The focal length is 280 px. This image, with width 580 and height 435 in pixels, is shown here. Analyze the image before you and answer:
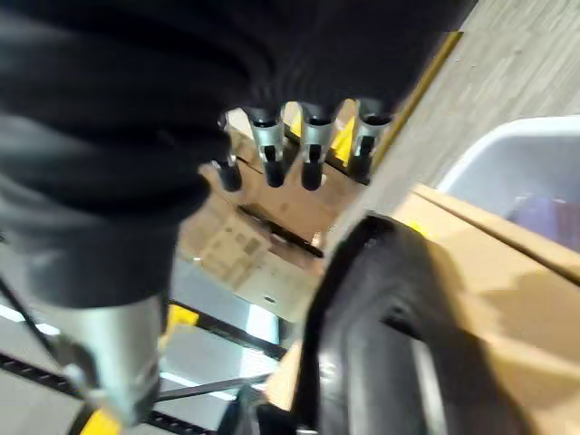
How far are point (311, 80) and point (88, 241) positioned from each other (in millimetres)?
65

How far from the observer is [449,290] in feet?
0.522

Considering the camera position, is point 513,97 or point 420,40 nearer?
point 420,40

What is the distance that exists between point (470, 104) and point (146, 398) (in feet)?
4.729

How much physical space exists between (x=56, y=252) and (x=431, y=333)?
0.145m

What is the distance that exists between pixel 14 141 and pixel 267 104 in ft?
0.190

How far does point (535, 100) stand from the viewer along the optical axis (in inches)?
34.48

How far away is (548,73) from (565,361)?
3.943ft

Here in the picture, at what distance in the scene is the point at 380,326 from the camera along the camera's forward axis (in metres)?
0.166

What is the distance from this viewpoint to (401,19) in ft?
0.199

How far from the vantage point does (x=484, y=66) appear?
1166mm

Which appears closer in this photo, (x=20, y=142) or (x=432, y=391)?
(x=20, y=142)

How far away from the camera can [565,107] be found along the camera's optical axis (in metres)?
0.777

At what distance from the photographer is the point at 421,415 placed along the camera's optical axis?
115mm

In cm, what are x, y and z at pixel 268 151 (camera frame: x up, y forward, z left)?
(4.1, 14.6, 0.4)

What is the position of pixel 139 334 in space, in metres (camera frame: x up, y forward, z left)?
(-0.025, 0.069, 0.033)

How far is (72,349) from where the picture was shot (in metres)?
0.065

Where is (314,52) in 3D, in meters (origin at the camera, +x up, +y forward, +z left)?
(0.042, 0.066, -0.009)

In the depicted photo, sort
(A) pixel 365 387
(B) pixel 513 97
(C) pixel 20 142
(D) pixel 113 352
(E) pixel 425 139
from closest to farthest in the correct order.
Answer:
(C) pixel 20 142
(D) pixel 113 352
(A) pixel 365 387
(B) pixel 513 97
(E) pixel 425 139

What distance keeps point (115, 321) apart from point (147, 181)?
1.27 inches

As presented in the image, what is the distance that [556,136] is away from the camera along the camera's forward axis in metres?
0.237

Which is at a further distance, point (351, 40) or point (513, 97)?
point (513, 97)

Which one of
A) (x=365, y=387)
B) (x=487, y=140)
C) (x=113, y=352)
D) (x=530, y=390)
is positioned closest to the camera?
(x=113, y=352)
